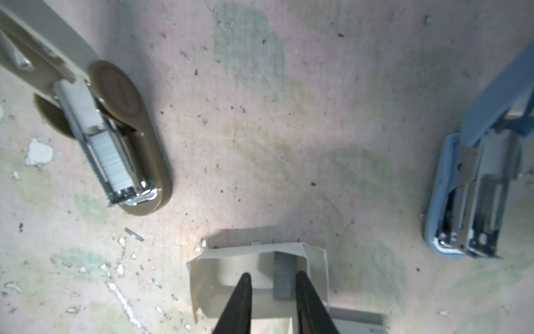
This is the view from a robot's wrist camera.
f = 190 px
**Relative to the hand, does the blue stapler near [479, 166] fall on the left or right?**
Right.

**Can you tell me the distance from the gripper's fingers to the tan stapler near [88, 98]? Say it as you would aloud.**
Eleven centimetres.

**What's the vertical misalignment between the gripper heading and the blue stapler near [479, 166], seen in the wrist cam? Say it as you would aloud.**
Five centimetres up.

